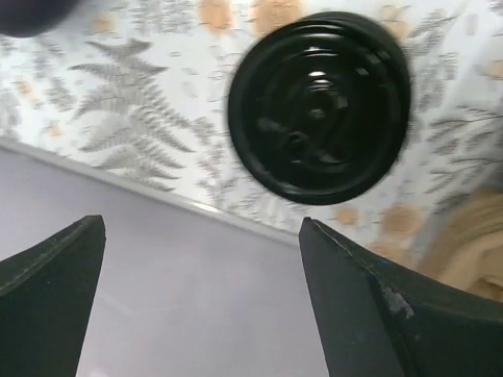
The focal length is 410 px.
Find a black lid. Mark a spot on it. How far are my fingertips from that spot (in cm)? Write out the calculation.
Where the fingertips would meet: pixel (202, 228), depth ≈ 14.9 cm
Black lid: pixel (320, 99), depth ≈ 20.3 cm
Forward = object depth - fingertip depth = 20.3 - 14.9 = 5.4 cm
Right of the fingertips ≈ 5.8 cm
Down from the fingertips ≈ -5.7 cm
Total distance = √(forward² + right² + down²) = √(5.4² + 5.8² + (-5.7)²) = 9.8 cm
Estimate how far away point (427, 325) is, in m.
0.066
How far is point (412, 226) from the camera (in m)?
0.298
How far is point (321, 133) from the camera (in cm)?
21.0
